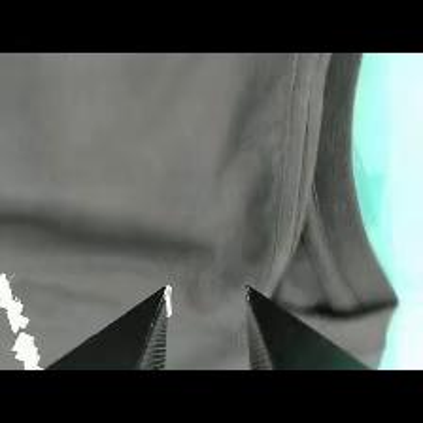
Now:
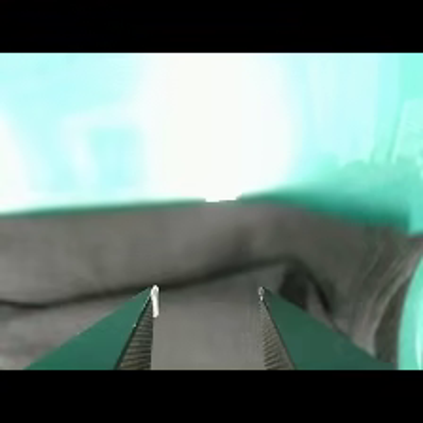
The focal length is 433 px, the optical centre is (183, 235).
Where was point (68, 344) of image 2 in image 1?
on the gripper
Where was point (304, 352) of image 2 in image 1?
on the gripper
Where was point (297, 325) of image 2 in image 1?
on the gripper
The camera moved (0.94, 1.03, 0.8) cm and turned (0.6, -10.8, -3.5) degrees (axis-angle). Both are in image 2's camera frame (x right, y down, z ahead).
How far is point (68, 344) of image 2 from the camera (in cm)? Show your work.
Match in image 1: it moves with the camera, so can't triangulate
Depth by eye ≈ 11.7 cm
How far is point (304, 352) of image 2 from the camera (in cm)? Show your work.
Match in image 1: it moves with the camera, so can't triangulate
Depth by eye ≈ 11.6 cm
